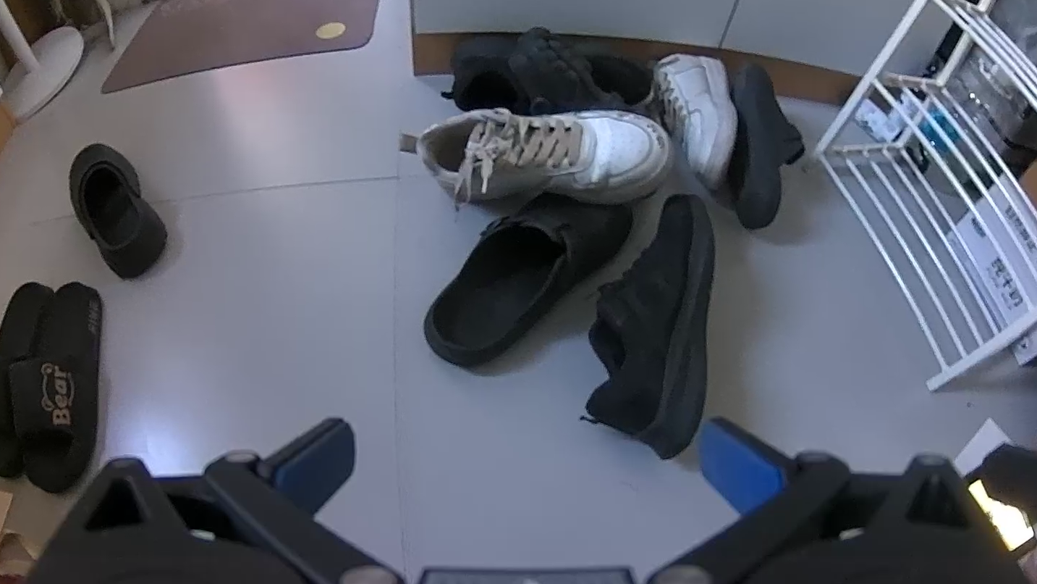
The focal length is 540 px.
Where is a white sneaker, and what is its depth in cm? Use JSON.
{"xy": [600, 156], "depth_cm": 53.8}
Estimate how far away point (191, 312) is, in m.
0.552
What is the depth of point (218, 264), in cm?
58.7
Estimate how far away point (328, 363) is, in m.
0.542
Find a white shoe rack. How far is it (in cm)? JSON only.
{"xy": [910, 219], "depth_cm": 70.8}
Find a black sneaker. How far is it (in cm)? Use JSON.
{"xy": [648, 333], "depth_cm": 49.3}
